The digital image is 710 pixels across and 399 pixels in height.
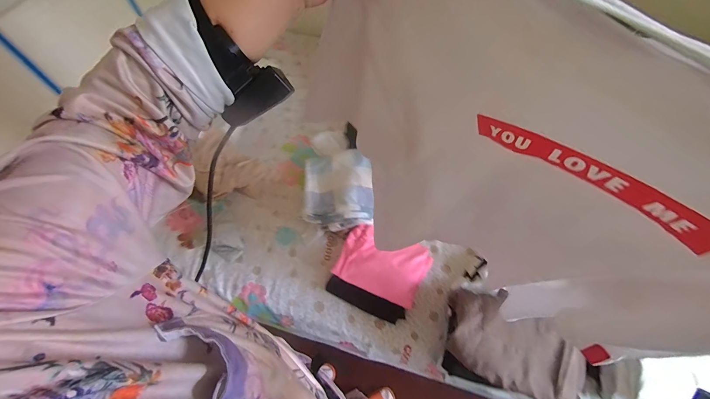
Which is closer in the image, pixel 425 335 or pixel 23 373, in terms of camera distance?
pixel 23 373

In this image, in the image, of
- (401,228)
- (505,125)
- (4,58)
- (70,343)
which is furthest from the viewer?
(4,58)

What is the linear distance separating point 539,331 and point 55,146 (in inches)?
34.82

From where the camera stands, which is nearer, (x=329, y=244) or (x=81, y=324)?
(x=81, y=324)

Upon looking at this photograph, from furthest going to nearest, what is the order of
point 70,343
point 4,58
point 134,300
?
point 4,58, point 134,300, point 70,343

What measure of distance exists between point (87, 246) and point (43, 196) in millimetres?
41

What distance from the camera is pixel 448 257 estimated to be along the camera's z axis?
0.971 meters

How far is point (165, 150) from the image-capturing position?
28.2cm

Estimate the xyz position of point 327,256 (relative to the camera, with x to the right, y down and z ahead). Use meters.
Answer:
(-0.086, 0.181, 0.975)

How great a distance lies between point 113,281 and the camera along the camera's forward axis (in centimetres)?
22.8

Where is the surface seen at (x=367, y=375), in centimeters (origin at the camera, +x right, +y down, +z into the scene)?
(4.9, 69.4, 121.9)

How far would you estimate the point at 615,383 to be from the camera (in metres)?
0.730

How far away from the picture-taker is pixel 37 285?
0.615 ft

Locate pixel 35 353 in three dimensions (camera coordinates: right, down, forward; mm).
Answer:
(-181, 88, 175)

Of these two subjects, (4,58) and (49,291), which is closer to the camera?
(49,291)

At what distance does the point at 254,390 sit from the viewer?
0.865ft

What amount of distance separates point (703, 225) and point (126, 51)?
44.0cm

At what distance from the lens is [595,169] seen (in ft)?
0.831

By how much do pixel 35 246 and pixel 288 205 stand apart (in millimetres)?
878

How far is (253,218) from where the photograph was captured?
1.037 metres

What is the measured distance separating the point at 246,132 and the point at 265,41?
106.4cm

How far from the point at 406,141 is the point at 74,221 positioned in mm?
365

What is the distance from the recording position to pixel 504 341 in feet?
2.327
